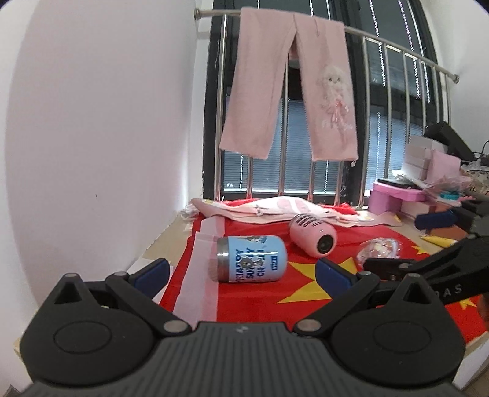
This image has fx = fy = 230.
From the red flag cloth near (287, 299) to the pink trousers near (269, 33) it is 894 millimeters.
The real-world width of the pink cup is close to 74 millimeters.
